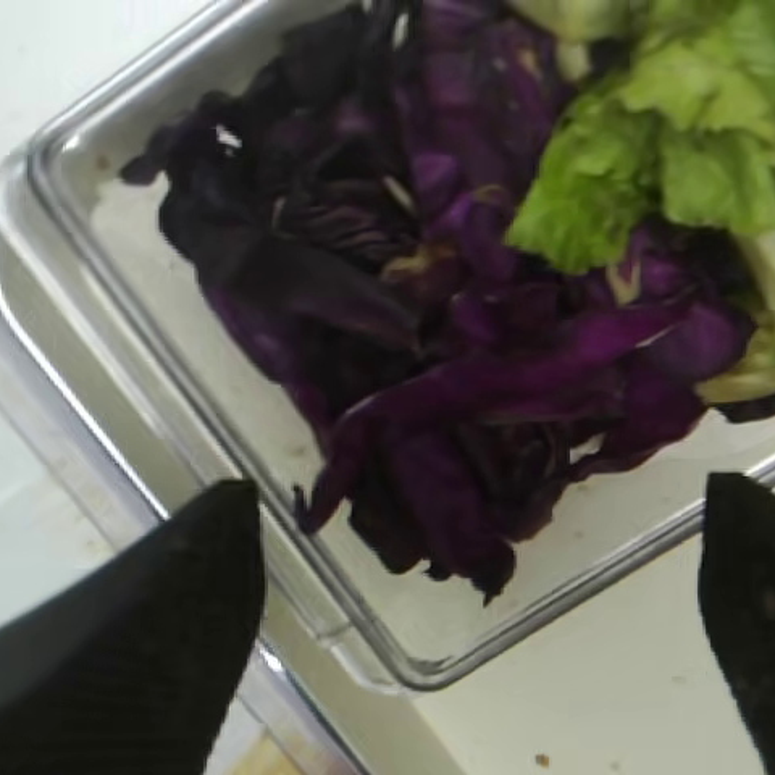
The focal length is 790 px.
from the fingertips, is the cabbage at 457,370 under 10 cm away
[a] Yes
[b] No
a
